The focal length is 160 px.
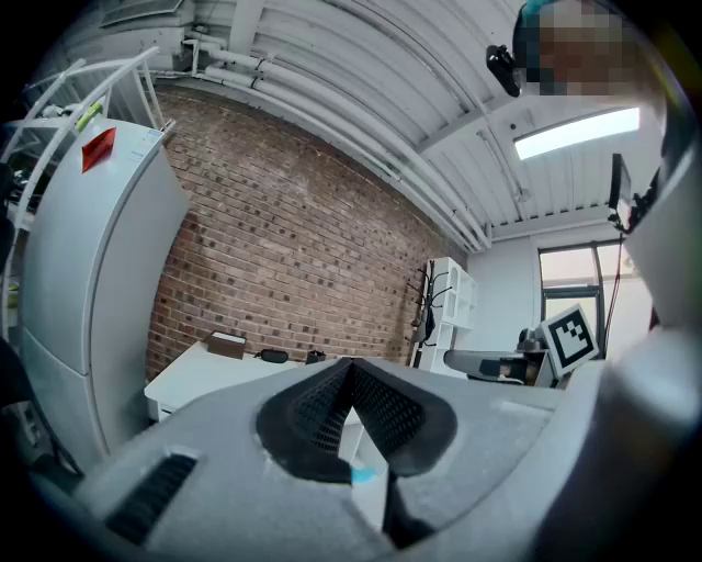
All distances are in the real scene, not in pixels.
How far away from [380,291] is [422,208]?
1.281m

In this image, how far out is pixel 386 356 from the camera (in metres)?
1.481

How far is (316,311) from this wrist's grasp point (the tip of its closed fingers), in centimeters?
109.4

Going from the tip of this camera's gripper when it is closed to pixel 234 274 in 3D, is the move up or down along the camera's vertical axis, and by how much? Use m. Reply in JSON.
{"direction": "up", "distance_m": 0.066}

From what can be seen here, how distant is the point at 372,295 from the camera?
1432 millimetres

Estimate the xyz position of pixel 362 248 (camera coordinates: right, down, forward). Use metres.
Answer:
(0.095, -0.244, 1.401)

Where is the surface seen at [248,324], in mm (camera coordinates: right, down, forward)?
(-637, 293, 910)

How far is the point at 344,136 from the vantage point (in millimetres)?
1165

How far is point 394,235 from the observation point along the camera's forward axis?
1626 millimetres

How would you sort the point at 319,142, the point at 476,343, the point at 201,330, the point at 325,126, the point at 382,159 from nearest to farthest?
the point at 201,330 → the point at 325,126 → the point at 319,142 → the point at 382,159 → the point at 476,343

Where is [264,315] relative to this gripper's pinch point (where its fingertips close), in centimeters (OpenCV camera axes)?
(-55.6, 19.1, 85.8)

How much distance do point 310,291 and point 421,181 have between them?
149.6 cm

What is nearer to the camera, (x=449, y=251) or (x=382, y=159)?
(x=382, y=159)

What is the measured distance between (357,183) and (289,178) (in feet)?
2.063

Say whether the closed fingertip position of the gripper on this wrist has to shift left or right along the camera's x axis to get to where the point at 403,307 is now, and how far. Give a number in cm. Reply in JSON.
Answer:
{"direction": "right", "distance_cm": 51.9}

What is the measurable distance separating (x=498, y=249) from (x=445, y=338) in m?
1.880

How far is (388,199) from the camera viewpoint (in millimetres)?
1631

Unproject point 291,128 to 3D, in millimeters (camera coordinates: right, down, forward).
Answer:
(-518, -1277, 1098)

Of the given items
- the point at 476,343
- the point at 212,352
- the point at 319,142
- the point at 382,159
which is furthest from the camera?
the point at 476,343

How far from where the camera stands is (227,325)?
33.20 inches

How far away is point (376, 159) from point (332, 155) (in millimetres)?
405

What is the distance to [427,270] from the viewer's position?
177.3 centimetres

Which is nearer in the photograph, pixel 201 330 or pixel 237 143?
pixel 201 330

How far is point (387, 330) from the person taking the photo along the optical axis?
4.934 ft

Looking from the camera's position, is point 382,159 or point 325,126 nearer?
point 325,126

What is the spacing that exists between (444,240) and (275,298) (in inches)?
91.17

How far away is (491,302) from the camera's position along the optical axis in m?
1.971
